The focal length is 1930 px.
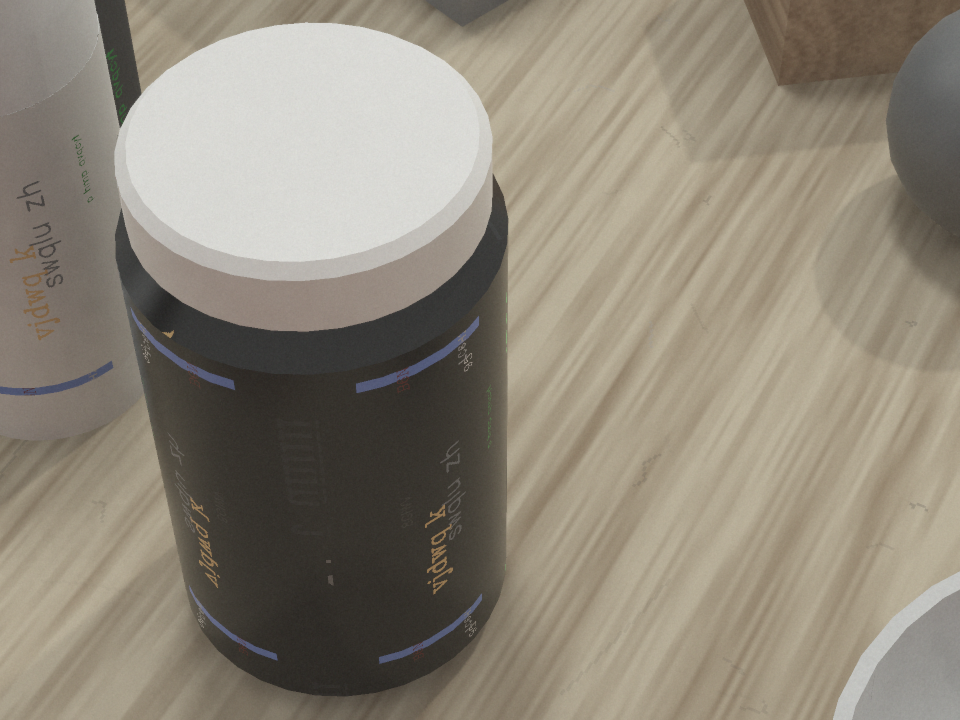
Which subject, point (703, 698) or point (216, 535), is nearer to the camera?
point (216, 535)

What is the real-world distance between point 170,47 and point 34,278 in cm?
13.8

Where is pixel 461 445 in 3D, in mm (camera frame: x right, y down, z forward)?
(-3, 14, 326)

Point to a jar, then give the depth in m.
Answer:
(323,348), 0.295 m

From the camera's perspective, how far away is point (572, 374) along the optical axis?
0.426m

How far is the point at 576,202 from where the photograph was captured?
0.461 metres

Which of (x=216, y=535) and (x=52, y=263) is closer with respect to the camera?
(x=216, y=535)

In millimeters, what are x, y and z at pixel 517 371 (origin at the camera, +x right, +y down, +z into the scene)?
(8, 3, 426)

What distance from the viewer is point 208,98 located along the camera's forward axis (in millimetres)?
307

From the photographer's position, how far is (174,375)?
0.308 metres

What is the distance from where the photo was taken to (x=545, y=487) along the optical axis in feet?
1.329

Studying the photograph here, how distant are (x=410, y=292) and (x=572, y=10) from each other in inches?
9.20

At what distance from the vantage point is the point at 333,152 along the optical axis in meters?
0.299

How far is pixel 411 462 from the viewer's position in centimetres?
31.9

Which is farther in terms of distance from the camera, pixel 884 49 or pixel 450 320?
pixel 884 49

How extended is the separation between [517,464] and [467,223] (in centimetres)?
12.2

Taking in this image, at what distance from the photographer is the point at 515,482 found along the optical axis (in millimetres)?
406

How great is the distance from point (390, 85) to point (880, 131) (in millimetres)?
203
